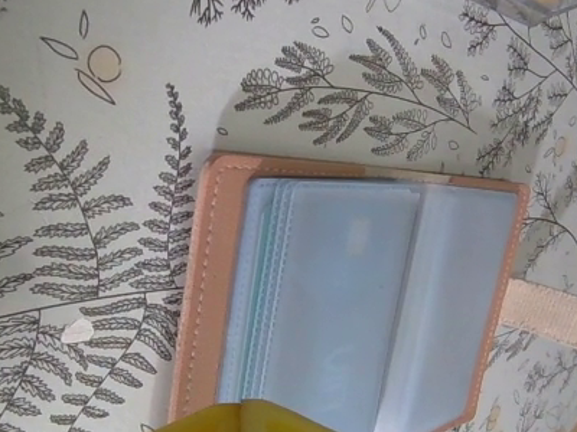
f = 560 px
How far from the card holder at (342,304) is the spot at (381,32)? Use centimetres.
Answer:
Around 8 cm
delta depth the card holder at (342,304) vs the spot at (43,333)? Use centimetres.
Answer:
Around 5 cm
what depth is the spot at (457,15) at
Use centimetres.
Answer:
Around 19 cm
